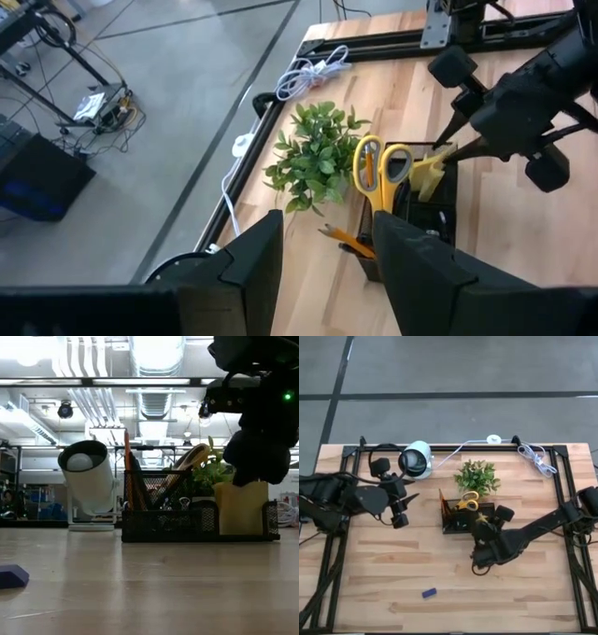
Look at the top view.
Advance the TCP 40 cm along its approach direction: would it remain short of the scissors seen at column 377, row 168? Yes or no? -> no
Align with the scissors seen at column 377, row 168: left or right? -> right
